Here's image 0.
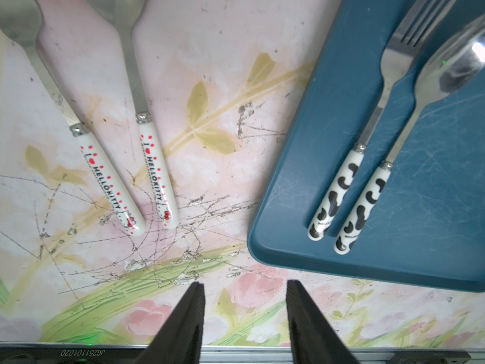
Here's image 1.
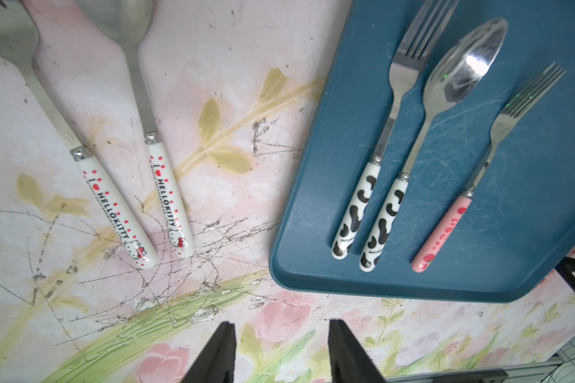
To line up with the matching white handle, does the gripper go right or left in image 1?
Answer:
left
